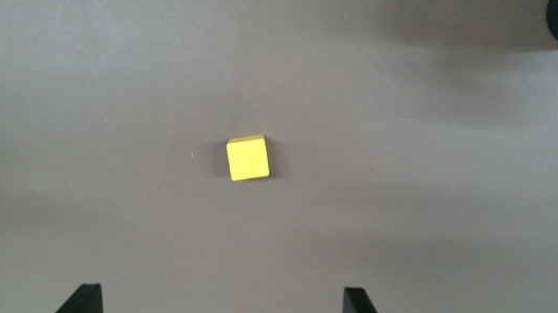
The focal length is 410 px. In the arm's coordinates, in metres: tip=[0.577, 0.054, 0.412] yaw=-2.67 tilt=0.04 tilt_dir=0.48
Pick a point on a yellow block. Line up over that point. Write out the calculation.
Yellow block: pixel (247, 152)
Where the gripper would land: (254, 162)
Gap right in the image ~ -0.010 m
Gap up in the image ~ 0.012 m
Image right, in the arm's axes = (cos(yaw), sin(yaw)) = (cos(-2.67), sin(-2.67)) = (-0.891, -0.454)
Image up, in the arm's axes = (-sin(yaw), cos(yaw)) = (0.454, -0.891)
Move = gap right * image right + gap up * image up = -0.010 * (-0.891, -0.454) + 0.012 * (0.454, -0.891) = (0.014, -0.006) m
Goal = tip + move = (0.577, 0.054) + (0.014, -0.006) = (0.591, 0.048) m
Distance to move = sqrt(0.014**2 + (-0.006)**2) = 0.015 m
Lined up before the move (within 0.02 m)? 0.015 < 0.02, so yes
